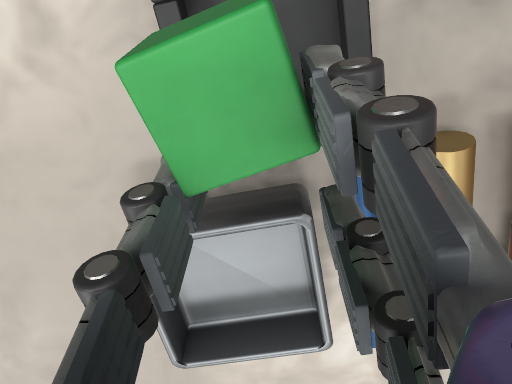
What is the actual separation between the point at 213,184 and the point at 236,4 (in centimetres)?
5.2

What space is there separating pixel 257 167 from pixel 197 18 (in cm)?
4.9

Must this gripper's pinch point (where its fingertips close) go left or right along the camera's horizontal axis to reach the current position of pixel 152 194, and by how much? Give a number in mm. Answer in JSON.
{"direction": "left", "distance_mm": 32}

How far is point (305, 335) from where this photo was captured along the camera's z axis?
368mm

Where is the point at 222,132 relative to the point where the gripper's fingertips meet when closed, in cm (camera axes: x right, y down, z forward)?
(-1.0, -1.4, -2.5)

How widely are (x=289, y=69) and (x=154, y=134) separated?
1.67 inches

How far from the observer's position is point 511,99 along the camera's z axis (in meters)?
0.300

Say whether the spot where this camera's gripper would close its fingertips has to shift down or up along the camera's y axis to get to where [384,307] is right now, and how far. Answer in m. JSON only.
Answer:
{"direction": "down", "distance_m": 0.032}

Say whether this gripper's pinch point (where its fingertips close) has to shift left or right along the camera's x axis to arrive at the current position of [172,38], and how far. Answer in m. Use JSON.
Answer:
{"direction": "left", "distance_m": 0.022}

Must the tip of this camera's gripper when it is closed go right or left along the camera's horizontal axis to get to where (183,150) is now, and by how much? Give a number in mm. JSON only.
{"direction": "left", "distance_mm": 21}

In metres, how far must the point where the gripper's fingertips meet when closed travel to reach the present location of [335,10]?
0.165

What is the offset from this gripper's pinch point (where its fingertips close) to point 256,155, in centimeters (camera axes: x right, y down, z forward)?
(0.0, -0.8, -2.1)

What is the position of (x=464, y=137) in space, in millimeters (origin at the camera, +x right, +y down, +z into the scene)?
(144, -38, 296)

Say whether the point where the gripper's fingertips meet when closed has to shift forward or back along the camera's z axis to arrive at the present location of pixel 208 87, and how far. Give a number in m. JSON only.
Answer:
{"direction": "back", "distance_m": 0.031}

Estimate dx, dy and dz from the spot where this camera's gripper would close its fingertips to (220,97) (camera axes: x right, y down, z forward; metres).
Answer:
(-0.010, -0.023, -0.030)

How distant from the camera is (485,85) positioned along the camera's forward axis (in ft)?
0.969

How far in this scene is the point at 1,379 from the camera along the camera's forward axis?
0.457 metres

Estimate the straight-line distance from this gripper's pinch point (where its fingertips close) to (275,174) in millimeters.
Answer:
185

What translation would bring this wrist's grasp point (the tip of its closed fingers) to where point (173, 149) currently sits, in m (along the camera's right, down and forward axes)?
(-0.024, -0.010, -0.022)

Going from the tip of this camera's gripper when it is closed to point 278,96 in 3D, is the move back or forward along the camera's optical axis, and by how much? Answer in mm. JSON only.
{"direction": "back", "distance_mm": 30}
